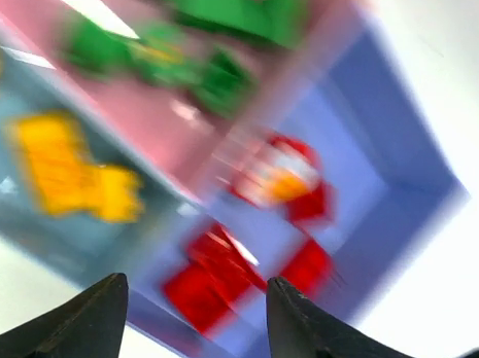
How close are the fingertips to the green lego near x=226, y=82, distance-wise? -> Approx. 0.15 meters.
